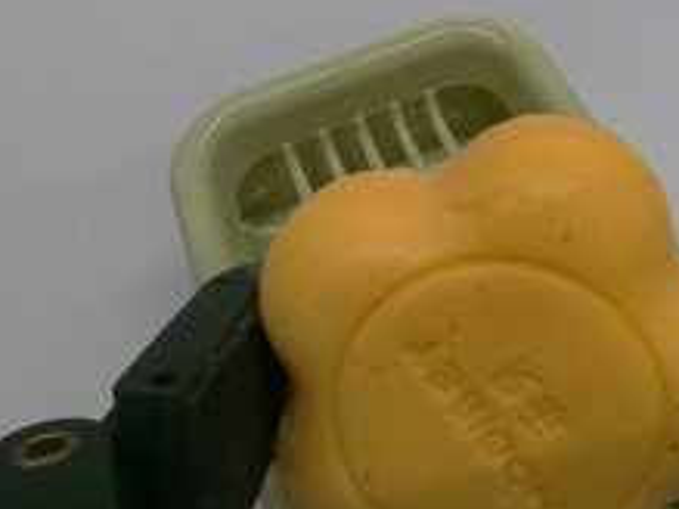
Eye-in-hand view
What's the distance from my viewpoint to pixel [603, 479]? Answer: 68 millimeters
Compute the depth of pixel [100, 10] in camera coordinates. Answer: 219 millimeters
What distance is pixel [113, 17] from the camera at? Answer: 216 millimeters
How far is pixel [305, 420] located from pixel [113, 17]? Answer: 177 millimeters
Less than 50 millimeters from the camera: is that where pixel [417, 380] is? Answer: no
